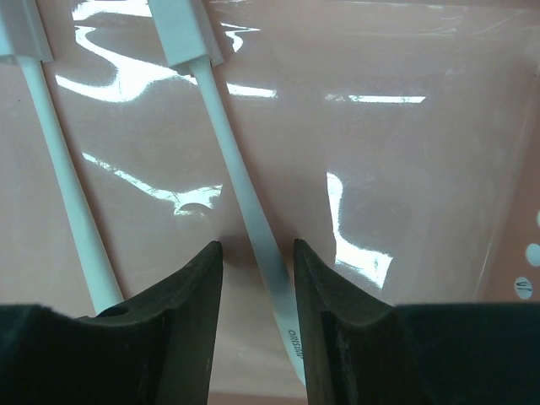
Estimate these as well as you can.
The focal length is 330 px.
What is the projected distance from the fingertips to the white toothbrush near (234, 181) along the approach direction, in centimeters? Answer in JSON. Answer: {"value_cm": 1.5}
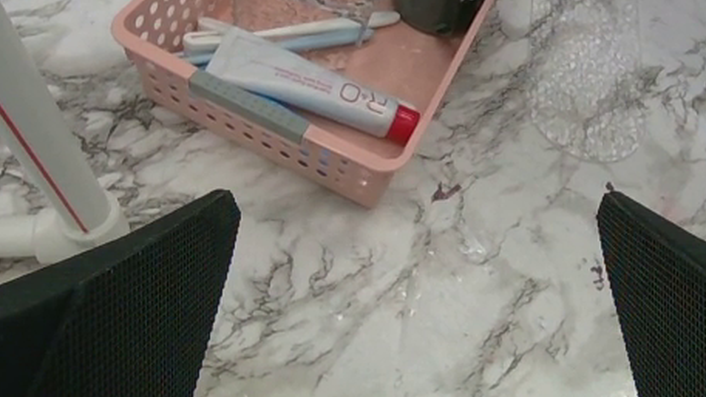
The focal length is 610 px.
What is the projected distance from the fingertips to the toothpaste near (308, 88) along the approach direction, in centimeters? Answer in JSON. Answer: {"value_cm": 23.3}
